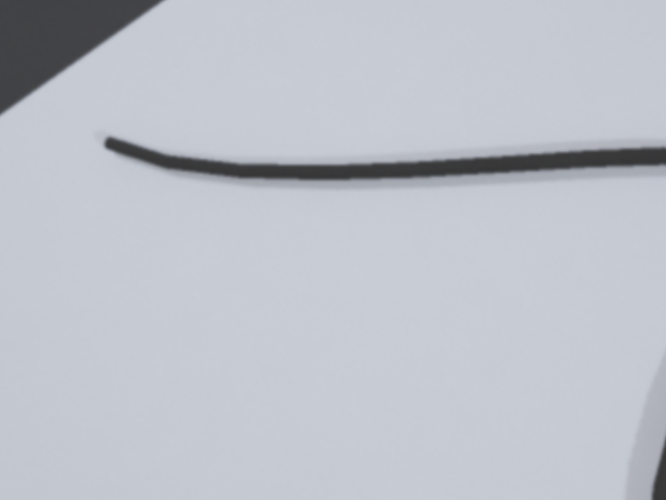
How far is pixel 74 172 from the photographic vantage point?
0.419 m

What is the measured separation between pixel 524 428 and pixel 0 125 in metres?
0.303

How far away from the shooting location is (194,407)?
1.194 ft

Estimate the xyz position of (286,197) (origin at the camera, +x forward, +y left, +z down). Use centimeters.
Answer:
(36.7, 2.0, -2.2)

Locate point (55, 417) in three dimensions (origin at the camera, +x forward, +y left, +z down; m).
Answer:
(0.393, 0.124, 0.075)

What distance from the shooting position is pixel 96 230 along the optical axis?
40.6cm

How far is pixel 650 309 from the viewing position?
0.973 ft

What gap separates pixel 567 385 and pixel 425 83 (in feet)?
0.437

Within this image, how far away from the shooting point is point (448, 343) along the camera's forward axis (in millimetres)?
324

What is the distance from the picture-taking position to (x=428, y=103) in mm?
349

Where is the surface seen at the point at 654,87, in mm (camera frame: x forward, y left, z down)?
(312, -117, -59)

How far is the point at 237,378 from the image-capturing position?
35.8 centimetres

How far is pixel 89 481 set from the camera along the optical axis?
0.378 m

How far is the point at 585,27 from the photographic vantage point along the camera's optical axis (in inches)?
12.92
